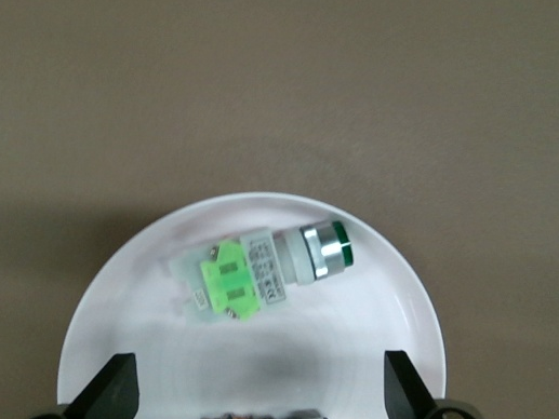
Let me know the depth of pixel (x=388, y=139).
Somewhere near 22 centimetres.

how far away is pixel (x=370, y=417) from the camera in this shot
Looks like 22 centimetres.

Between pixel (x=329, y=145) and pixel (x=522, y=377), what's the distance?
About 17 centimetres apart.

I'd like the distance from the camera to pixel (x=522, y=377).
Approximately 23 centimetres.

